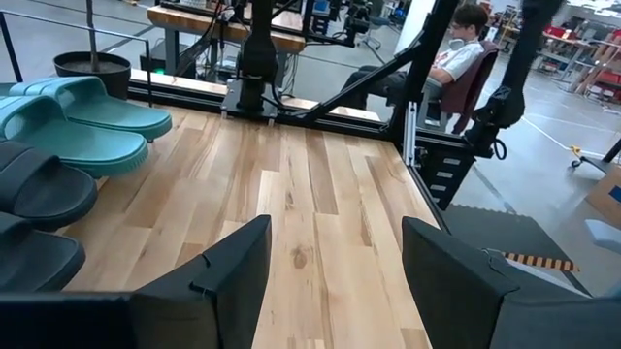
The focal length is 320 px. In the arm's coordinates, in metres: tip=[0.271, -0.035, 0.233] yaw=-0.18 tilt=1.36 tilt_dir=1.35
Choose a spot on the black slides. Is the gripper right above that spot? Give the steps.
Black slides: at (39, 195)
Where the gripper would land: below the picture
Gap right in the picture ≈ -0.277 m
Gap up in the picture ≈ 0.193 m
Picture right, in the arm's axes = (cos(yaw), sin(yaw)) = (cos(-0.18), sin(-0.18)) = (0.984, -0.179)
Picture up, in the arm's axes = (-sin(yaw), cos(yaw)) = (0.179, 0.984)
Move = gap right * picture right + gap up * picture up = -0.277 * (0.984, -0.179) + 0.193 * (0.179, 0.984) = (-0.238, 0.239) m
Target = tip + move = (0.271, -0.035) + (-0.238, 0.239) = (0.033, 0.204) m
Length of the move = sqrt((-0.238)^2 + 0.239^2) = 0.337 m
Lined up (within 0.02 m)? 0.337 >= 0.02, so no
